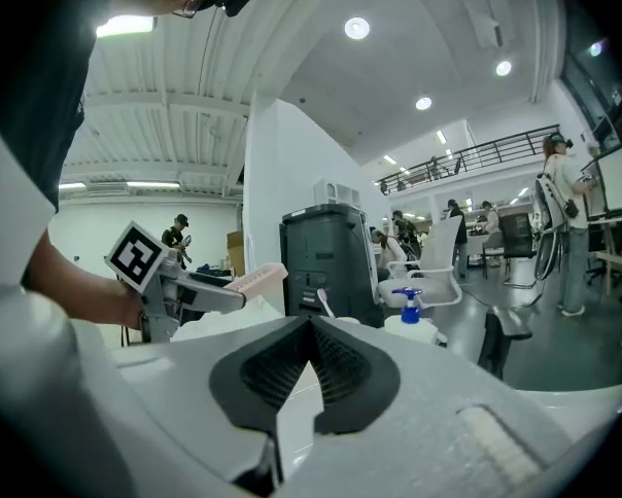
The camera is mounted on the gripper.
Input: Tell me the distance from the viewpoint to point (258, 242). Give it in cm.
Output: It's roughly 107.9 centimeters from the lens.
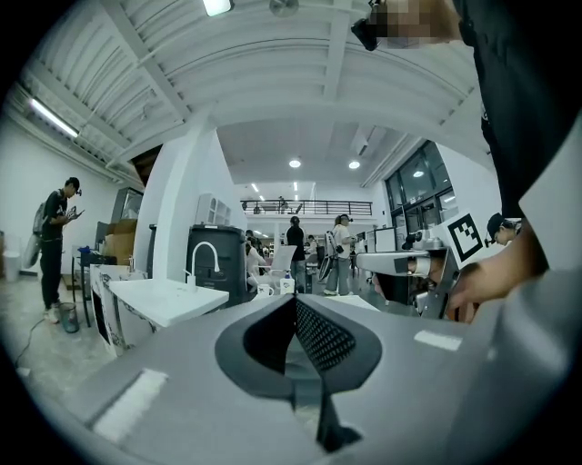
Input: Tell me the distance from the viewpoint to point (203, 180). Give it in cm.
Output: It's roughly 239.4 centimeters from the lens.
